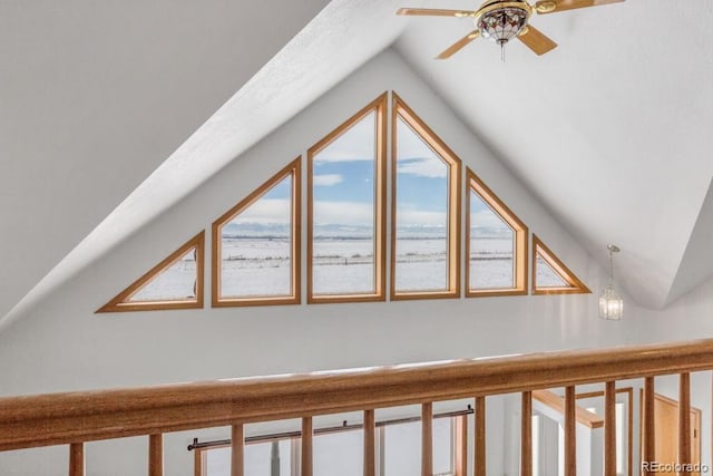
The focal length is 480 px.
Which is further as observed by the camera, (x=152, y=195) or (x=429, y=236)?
(x=429, y=236)

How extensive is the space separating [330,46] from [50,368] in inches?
132

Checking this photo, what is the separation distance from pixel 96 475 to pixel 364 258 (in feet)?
9.59

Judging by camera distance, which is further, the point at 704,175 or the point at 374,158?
the point at 374,158

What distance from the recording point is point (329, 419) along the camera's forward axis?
423 centimetres

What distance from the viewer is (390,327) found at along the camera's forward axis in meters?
4.73

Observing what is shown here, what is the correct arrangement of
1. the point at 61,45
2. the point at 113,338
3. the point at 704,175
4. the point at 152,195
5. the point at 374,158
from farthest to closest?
the point at 374,158 → the point at 113,338 → the point at 704,175 → the point at 152,195 → the point at 61,45

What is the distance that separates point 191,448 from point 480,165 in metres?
3.80

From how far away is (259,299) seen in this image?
4383 millimetres

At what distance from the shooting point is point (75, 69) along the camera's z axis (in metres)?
1.65

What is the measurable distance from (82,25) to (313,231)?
3073 millimetres

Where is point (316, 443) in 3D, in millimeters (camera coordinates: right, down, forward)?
(-362, 1875, 4367)

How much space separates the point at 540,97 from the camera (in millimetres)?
3830

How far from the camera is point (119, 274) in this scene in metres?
3.98

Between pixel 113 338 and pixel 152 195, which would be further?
pixel 113 338

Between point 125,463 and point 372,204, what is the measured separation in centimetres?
312

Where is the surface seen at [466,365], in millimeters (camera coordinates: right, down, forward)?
(211, 245, 920)

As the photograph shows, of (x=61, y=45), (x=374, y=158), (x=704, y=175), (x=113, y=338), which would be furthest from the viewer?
(x=374, y=158)

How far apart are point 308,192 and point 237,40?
103 inches

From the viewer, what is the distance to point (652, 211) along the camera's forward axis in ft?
13.3

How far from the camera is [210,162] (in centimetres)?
326

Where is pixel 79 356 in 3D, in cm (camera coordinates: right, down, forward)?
(-227, 97, 392)

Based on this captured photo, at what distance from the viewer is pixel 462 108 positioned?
4.74 metres
